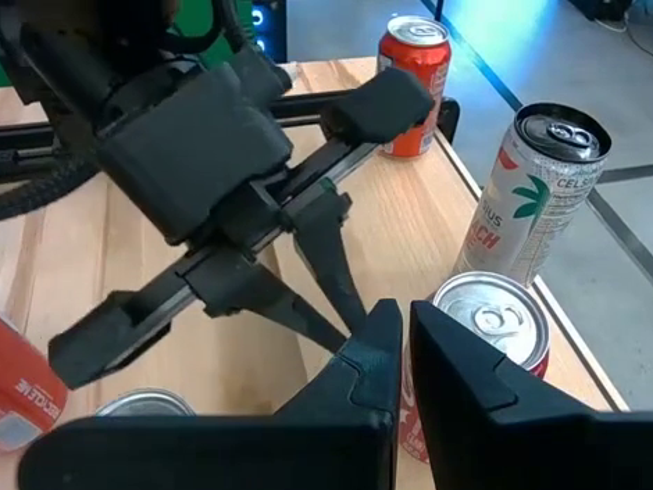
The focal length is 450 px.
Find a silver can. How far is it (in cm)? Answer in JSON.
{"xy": [557, 143], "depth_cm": 24.5}
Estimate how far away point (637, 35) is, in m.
2.708
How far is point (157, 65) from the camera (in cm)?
18.2
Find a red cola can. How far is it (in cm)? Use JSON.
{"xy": [480, 297], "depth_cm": 21.5}
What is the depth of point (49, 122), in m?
0.459
